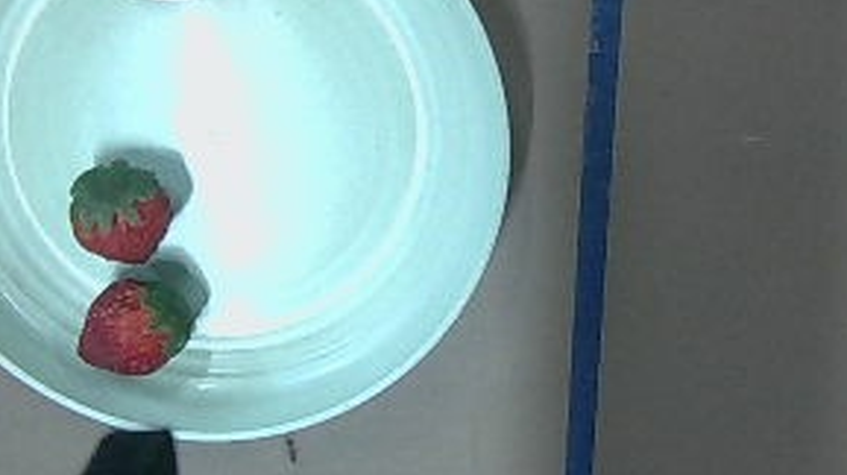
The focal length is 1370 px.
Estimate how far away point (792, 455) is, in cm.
48.0
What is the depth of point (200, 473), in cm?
48.6
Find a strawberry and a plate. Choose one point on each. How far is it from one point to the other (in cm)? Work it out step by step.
Strawberry: at (136, 326), depth ≈ 43.7 cm
Plate: at (320, 98), depth ≈ 44.4 cm
Gap across the image ≈ 9.3 cm
Depth gap = 44.4 - 43.7 = 0.7 cm
Distance = √(gap across the image² + depth gap²) = √(9.3² + 0.7²) = 9.3 cm
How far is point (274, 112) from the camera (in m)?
0.446
